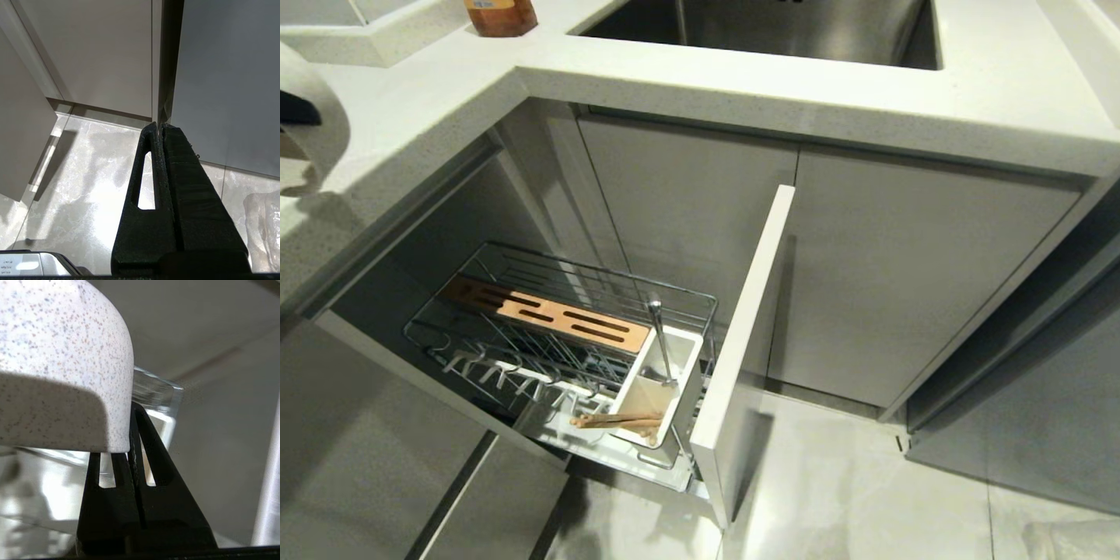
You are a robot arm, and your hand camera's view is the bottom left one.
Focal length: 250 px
- Along the viewing direction, how far away is the spot at (x=272, y=449)?
- 37.0 centimetres
- Quick one: depth of the spot at (x=195, y=468)?
- 52.1 centimetres
- Depth reading at the spot at (x=263, y=362)?
- 45.0 centimetres
- Work out how far the spot at (x=122, y=305) is from the camera's viewpoint.
- 53.2 centimetres
